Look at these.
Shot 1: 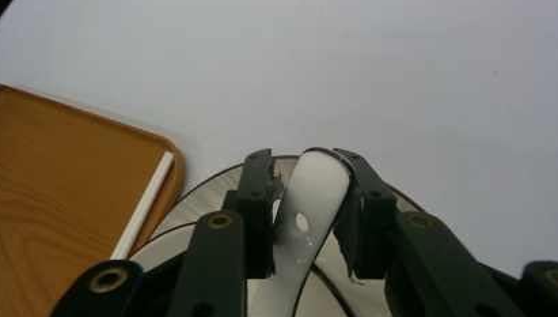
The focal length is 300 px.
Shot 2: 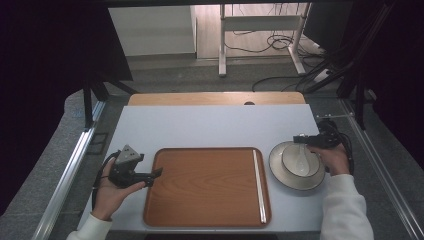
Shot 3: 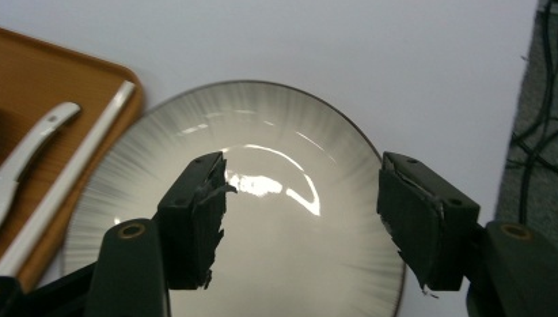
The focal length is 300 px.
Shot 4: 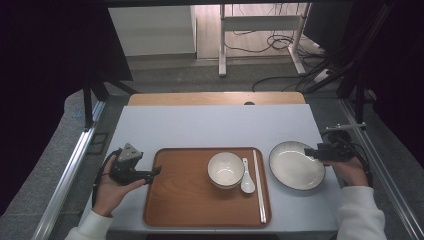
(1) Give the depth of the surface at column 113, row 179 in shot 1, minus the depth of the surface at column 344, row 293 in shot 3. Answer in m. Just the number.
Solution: 0.086
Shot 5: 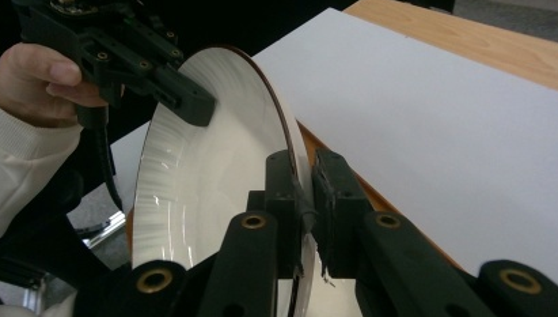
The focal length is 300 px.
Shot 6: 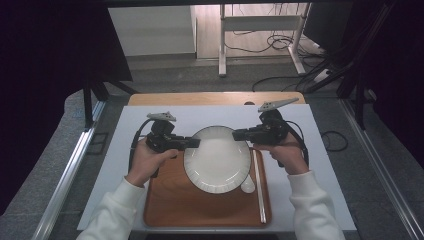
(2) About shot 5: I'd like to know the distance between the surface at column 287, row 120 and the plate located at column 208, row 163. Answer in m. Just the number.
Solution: 0.106
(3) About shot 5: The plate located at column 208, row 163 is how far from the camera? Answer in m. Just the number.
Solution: 0.197
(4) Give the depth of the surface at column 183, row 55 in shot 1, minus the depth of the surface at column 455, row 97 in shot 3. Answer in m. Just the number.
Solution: 0.074
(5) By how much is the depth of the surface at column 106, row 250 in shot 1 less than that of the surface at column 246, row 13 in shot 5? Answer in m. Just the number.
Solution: 0.739
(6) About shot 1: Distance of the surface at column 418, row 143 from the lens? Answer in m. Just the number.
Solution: 0.163
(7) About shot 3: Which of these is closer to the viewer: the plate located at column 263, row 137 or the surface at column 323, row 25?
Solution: plate located at column 263, row 137
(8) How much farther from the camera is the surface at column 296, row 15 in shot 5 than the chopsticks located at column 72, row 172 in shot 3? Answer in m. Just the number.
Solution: 0.821
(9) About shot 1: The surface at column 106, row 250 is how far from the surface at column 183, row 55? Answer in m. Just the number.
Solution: 0.176
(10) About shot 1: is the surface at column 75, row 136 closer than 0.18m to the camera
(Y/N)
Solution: N
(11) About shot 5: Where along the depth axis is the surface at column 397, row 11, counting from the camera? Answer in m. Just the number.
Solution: 0.534
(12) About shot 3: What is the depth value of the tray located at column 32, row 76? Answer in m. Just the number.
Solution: 0.254
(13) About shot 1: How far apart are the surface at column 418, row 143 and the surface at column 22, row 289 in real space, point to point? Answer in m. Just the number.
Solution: 0.309
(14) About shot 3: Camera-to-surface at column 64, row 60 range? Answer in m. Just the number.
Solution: 0.255
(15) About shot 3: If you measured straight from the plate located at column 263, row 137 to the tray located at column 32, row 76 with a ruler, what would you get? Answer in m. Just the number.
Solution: 0.221
